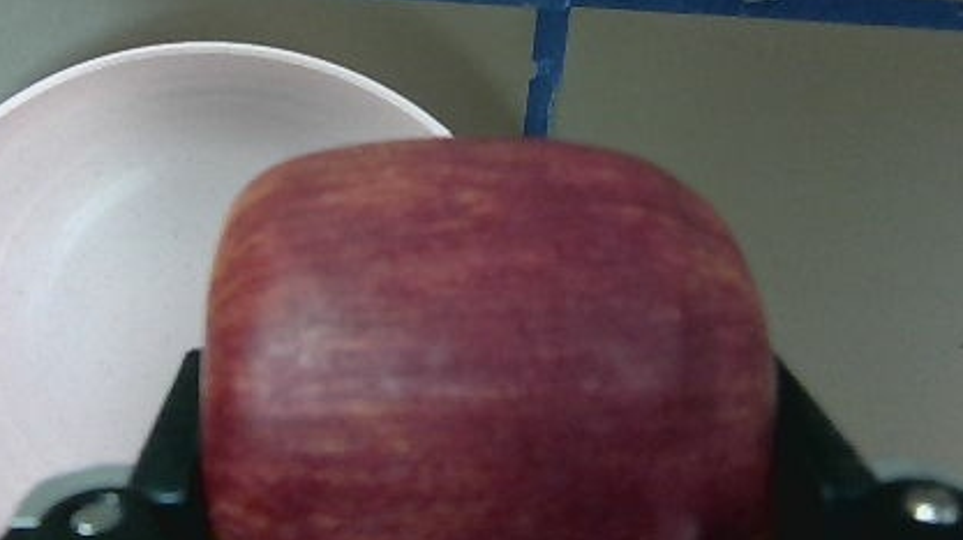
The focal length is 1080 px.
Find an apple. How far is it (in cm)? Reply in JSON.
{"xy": [490, 368], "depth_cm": 11.6}
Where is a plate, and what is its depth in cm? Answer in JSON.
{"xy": [40, 287], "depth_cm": 32.8}
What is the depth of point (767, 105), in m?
0.331
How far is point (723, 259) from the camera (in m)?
0.134
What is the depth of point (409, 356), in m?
0.117
